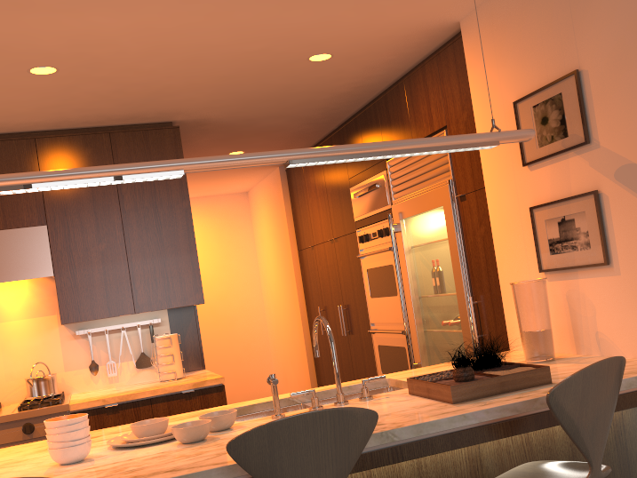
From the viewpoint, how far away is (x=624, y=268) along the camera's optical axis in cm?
297

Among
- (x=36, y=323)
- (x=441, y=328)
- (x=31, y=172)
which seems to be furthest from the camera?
(x=36, y=323)

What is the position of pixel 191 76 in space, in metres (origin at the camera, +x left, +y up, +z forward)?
(0.68, 0.87, 4.32)

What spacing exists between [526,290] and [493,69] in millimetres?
1126

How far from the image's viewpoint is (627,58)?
283cm

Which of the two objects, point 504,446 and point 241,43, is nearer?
point 504,446

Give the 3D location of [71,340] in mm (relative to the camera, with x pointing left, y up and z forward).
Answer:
(1611, -667, 5221)

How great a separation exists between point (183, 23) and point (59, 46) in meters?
0.57

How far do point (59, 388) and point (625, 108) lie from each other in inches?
154

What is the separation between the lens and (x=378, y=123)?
208 inches

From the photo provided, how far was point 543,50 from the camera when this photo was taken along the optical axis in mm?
3325

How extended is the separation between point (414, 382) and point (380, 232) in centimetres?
261

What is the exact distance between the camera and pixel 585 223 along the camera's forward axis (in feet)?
10.3

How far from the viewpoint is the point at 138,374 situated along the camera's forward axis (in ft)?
17.4

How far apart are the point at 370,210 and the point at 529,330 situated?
248 cm

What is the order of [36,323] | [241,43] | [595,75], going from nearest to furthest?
[595,75] < [241,43] < [36,323]

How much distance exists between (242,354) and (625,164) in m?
6.67

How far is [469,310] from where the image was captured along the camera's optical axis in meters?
4.30

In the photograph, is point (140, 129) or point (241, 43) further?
point (140, 129)

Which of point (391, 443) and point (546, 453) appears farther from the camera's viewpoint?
point (546, 453)

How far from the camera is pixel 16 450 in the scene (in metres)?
3.09

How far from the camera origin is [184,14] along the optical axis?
11.2ft

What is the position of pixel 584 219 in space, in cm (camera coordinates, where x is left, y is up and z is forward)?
(-108, 8, 316)
